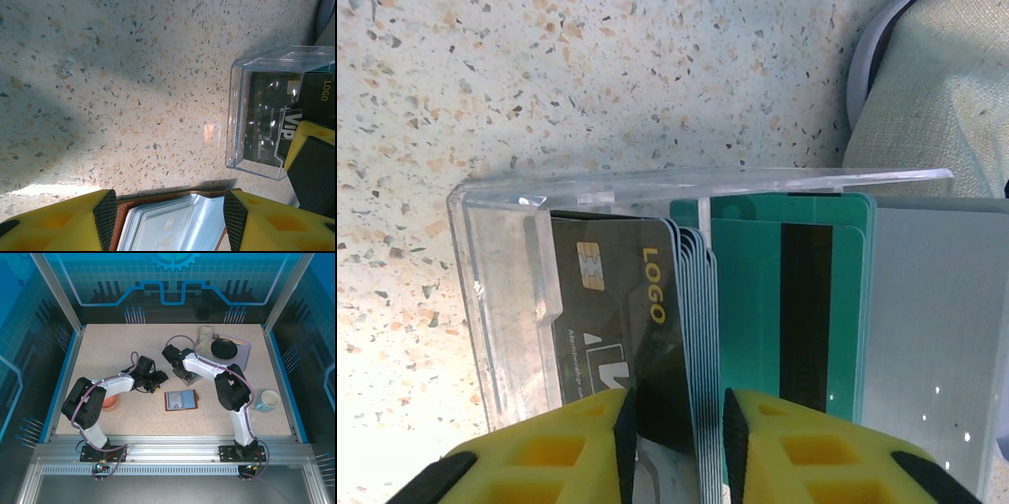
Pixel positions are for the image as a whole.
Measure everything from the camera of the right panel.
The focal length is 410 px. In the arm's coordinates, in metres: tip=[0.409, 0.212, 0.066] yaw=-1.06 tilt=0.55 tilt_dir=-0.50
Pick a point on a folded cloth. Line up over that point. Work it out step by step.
Folded cloth: pixel (936, 95)
Spot straight below the gripper: (680, 408)
Gap right in the picture ~ 0.097 m
Gap up in the picture ~ 0.077 m
Picture right, in the arm's axes = (cos(yaw), sin(yaw)) = (cos(-1.06), sin(-1.06)) = (0.489, -0.872)
Picture up, in the arm's axes = (-sin(yaw), cos(yaw)) = (0.872, 0.489)
Move = gap right * picture right + gap up * picture up = 0.097 * (0.489, -0.872) + 0.077 * (0.872, 0.489) = (0.115, -0.047) m
Goal = tip + move = (0.409, 0.212) + (0.115, -0.047) = (0.524, 0.165) m
Distance to move = sqrt(0.115**2 + (-0.047)**2) = 0.124 m
Lined up already (within 0.02 m)? 0.124 >= 0.02, so no
